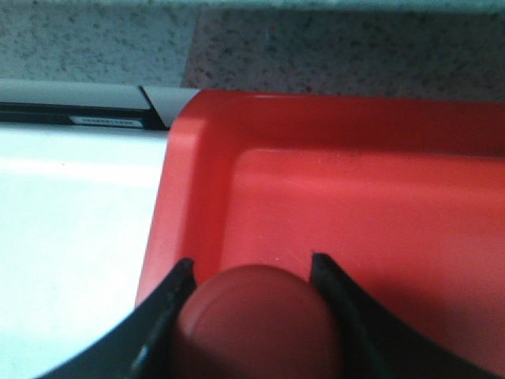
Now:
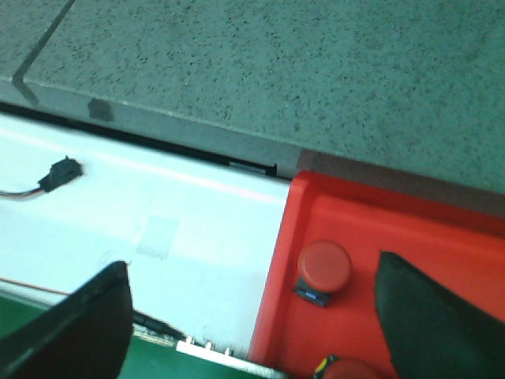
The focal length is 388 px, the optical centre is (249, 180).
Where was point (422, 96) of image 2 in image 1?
out of view
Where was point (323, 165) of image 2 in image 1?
[205, 60]
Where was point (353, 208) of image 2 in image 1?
[314, 163]
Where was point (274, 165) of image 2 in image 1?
[151, 104]
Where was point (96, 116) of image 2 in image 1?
out of view
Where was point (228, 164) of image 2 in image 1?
[71, 123]
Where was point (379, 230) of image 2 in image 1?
[373, 197]
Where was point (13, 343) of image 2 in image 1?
on the gripper
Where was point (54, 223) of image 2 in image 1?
out of view
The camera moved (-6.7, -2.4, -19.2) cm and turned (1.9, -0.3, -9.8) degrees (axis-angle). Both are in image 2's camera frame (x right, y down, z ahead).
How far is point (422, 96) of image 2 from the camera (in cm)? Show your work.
In image 1: out of view, so can't triangulate
Depth ≈ 31.8 cm
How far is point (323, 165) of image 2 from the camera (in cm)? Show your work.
In image 1: (205, 60)
Lens distortion: small
Corrected for the turn = (205, 60) rotated by (-1.9, 0.3, 9.8) degrees = (227, 68)
Parallax in y = 68 - 165 = -97 px
Pixels from centre = 68 - 180 = -112 px
Depth = (focal length · move down - pixels from centre · move ahead) / parallax = (388 · (-2.4) - (-112) · (-19.2)) / (-97) = (-931.2 - 2150.4) / (-97) = -3081.6 / (-97) = 31.8 cm
